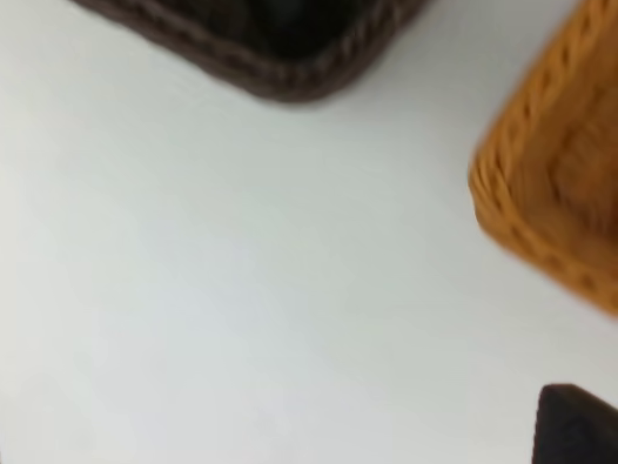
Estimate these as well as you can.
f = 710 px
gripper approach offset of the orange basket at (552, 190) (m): 0.180
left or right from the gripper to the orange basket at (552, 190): right
